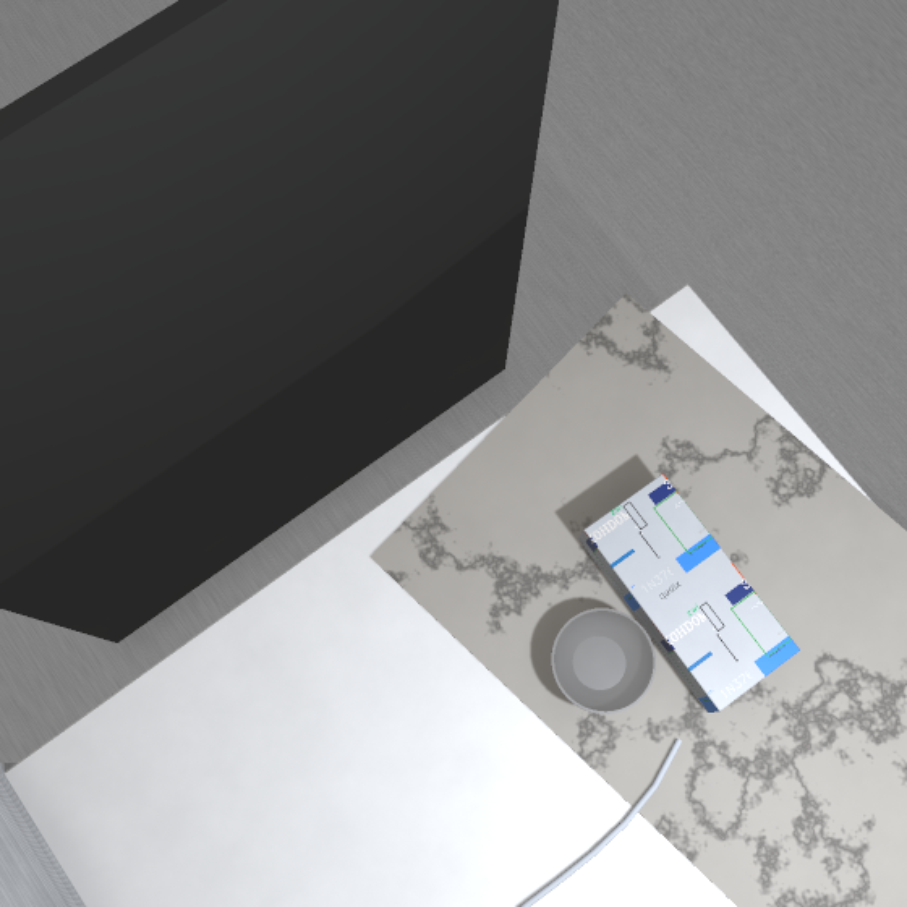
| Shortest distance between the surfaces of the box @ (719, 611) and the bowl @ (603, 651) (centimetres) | 0.7 cm |
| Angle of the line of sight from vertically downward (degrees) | 14° |
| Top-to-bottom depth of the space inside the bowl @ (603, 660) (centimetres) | 3.2 cm |
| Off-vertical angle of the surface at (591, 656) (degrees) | 90° |
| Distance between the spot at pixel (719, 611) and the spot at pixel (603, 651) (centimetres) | 11.8 cm |
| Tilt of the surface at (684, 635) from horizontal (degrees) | 0° |
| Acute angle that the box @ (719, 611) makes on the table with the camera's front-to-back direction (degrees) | 36° |
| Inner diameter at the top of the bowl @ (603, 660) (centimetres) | 9.3 cm |
